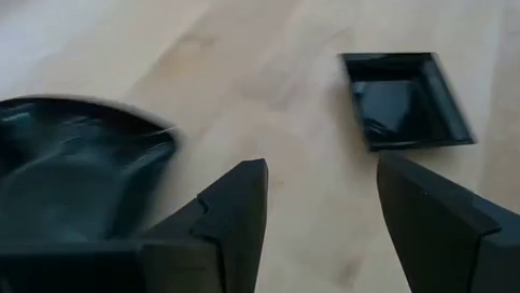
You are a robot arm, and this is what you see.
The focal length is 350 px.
Suppose two grippers wait at opposite side edges of the image. Which one, right or left, has the shorter reach to the square plate at (404, 101)?
right
Turning the camera which way, left or right, would succeed in moving the rounded plate at (47, 164) toward the centre of the frame?
left
